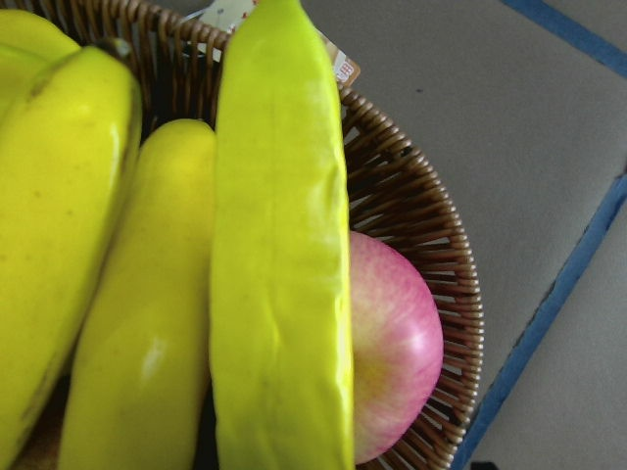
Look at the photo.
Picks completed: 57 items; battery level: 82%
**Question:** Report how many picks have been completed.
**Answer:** 57 items

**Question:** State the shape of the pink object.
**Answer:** The pink object is round.

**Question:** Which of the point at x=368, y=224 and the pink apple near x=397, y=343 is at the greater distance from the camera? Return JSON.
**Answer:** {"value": "point at x=368, y=224"}

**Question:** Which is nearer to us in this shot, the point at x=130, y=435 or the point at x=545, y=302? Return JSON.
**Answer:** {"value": "point at x=130, y=435"}

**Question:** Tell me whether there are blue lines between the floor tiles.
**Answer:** Yes, blue lines run between the grey tiles.

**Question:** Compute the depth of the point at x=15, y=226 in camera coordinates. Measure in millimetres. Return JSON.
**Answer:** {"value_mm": 107}

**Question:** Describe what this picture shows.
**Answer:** A brown wicker basket on a grey tiled floor holds yellow banana-like fruits and a pink apple.

